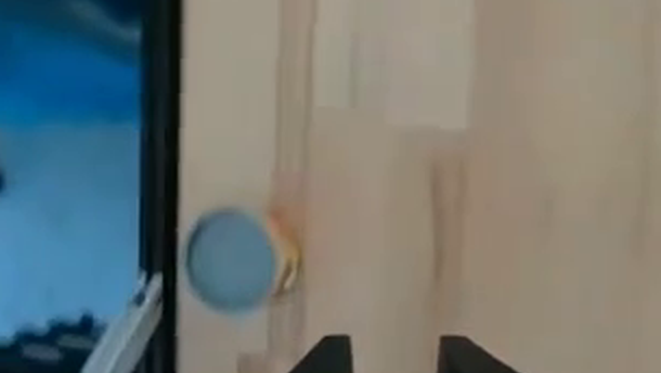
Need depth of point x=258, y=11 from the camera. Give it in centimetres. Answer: approximately 44.7 centimetres
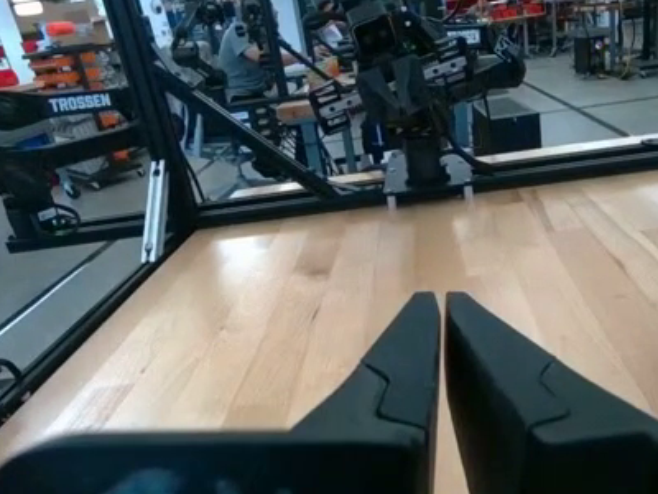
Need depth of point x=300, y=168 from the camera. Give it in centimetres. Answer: approximately 76.2 centimetres
